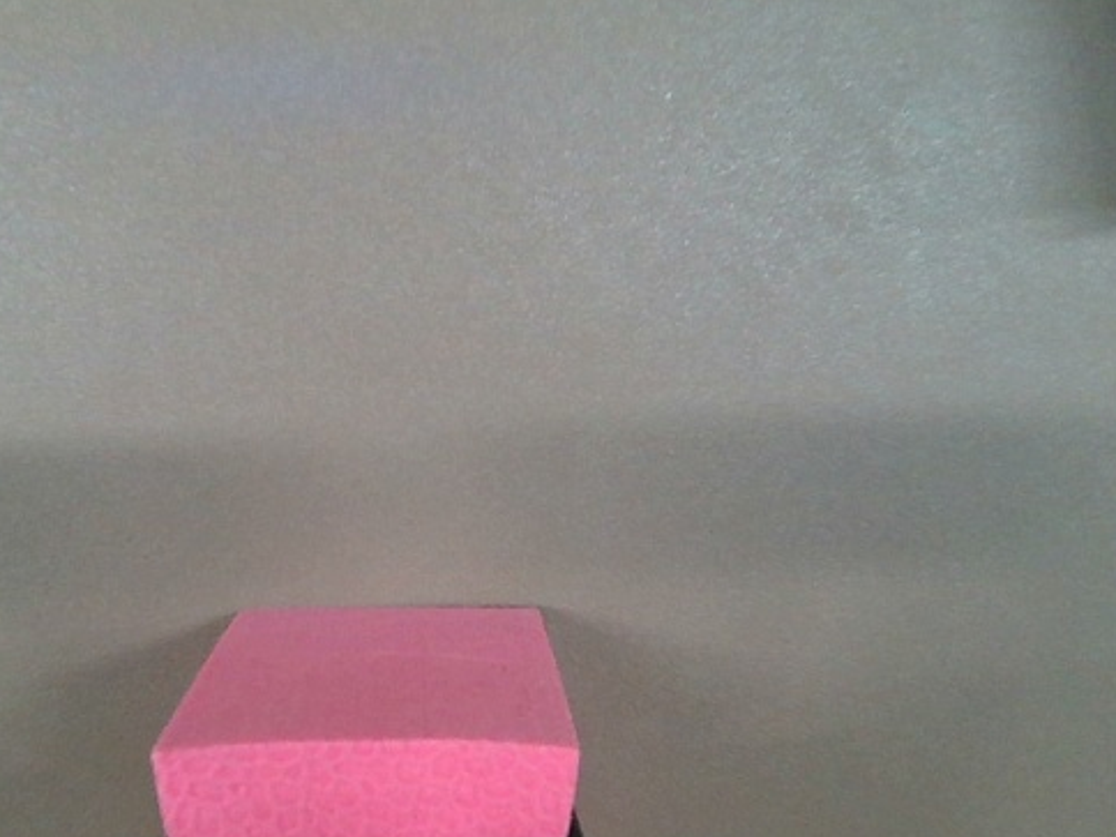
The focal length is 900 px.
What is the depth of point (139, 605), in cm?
17.5
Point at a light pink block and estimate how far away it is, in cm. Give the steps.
Position in the image: (397, 739)
Opposite edges: (160, 742), (575, 742)
Apparent span = 575 − 160 = 415 px
Physical span ≈ 5.5 cm
Depth = focal length × physical span / apparent span = 900 × 5.5 / 415 = 11.9 cm
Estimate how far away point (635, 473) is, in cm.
17.8
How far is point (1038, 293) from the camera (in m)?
0.17
